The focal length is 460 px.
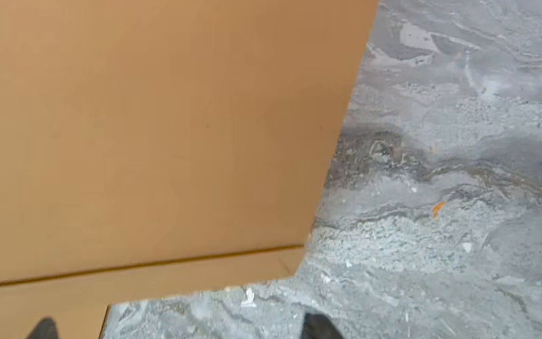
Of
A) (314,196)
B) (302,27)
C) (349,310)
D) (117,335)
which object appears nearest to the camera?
(302,27)

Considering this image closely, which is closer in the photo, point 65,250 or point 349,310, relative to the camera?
point 65,250

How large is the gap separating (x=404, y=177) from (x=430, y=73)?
3.42 inches

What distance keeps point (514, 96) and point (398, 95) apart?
0.08 meters

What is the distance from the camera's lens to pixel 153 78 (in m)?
0.20

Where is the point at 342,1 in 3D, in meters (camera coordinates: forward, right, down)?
(0.224, 0.034, -0.078)

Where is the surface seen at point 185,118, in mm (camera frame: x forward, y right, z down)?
(218, -43, -24)

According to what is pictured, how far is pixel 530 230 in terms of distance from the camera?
340mm

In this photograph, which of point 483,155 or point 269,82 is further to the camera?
point 483,155

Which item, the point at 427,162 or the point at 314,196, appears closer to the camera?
the point at 314,196

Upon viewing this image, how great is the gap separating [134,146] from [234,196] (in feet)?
0.22

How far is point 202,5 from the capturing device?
0.19 meters

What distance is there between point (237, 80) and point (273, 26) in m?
0.03

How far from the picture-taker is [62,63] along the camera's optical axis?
178 millimetres

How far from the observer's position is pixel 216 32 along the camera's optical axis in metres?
0.20

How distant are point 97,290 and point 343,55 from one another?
0.574ft

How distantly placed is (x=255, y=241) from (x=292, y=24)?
0.404 ft

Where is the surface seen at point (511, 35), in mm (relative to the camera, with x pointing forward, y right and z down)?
(386, 185, -102)

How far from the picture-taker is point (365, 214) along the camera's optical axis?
37.4 centimetres

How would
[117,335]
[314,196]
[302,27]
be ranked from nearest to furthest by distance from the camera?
[302,27] → [314,196] → [117,335]

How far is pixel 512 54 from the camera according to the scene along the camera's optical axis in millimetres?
381

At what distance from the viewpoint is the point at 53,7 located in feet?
0.54

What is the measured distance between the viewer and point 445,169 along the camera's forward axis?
0.37 m
